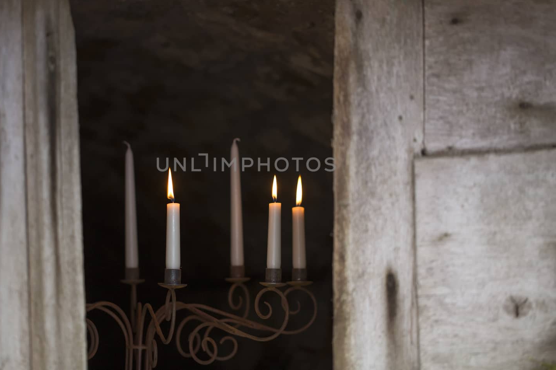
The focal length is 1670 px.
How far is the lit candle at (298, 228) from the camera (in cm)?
278.0
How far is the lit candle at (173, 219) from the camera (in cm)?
265.7
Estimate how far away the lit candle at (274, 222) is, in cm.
272.1
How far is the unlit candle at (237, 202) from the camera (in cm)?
283.0
